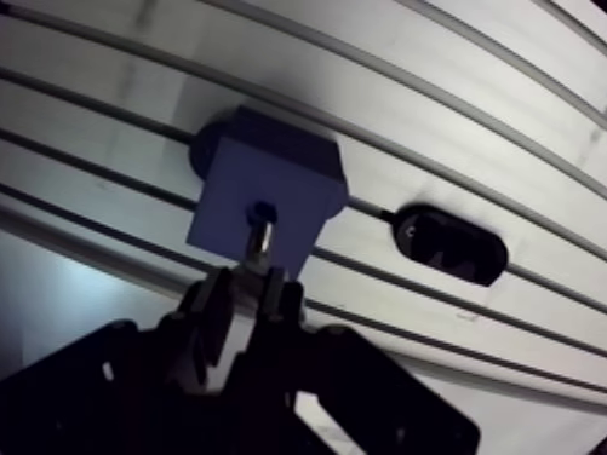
Q1. Report the depth value at point column 361, row 102.
Options: 53.6 cm | 92.8 cm | 160.7 cm | 30.9 cm
A1. 30.9 cm

Q2. Report the depth value at point column 234, row 196.
Options: 26.7 cm | 8.6 cm | 12.5 cm | 18.3 cm
A2. 26.7 cm

Q3. Report the depth value at point column 135, row 299.
Options: 37.5 cm | 20.4 cm | 11.2 cm | 68.8 cm
A3. 37.5 cm

Q4. Report the depth value at point column 516, row 398.
Options: 86.4 cm | 22.5 cm | 44.1 cm | 169.3 cm
A4. 44.1 cm

Q5. Report the depth value at point column 92, row 212.
Options: 151.5 cm | 73.0 cm | 35.1 cm | 314.6 cm
A5. 35.1 cm

Q6. Report the depth value at point column 204, row 367.
Options: 9.6 cm | 19.5 cm | 6.7 cm | 13.7 cm
A6. 13.7 cm

